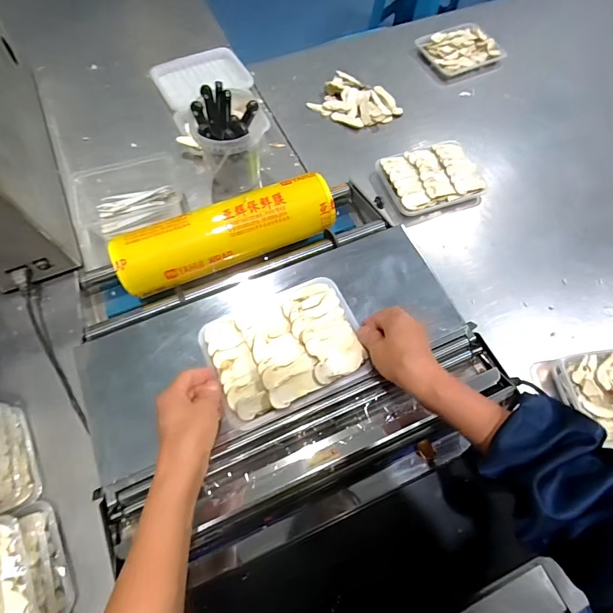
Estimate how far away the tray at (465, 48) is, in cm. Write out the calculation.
Endpoints: (426, 62), (494, 38)
Actual span ~ 16.5 cm
Span in pixels = sqrt((494 - 426)**2 + (62 - 38)**2) = 72 px
Focal length ~ 370 px
Distance from the camera = focal length * actual span / span in pixels = 370 * 16.5 / 72 = 84.8 cm
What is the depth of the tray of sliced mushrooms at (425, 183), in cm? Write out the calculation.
Endpoints: (388, 192), (477, 165)
Actual span ~ 17.3 cm
Span in pixels = sqrt((477 - 388)**2 + (192 - 165)**2) = 93 px
Distance from the camera = focal length * actual span / span in pixels = 370 * 17.3 / 93 = 68.8 cm
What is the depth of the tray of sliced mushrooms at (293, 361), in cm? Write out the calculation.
Endpoints: (219, 380), (356, 319)
Actual span ~ 17.7 cm
Span in pixels = sqrt((356 - 219)**2 + (380 - 319)**2) = 150 px
Distance from the camera = focal length * actual span / span in pixels = 370 * 17.7 / 150 = 43.7 cm
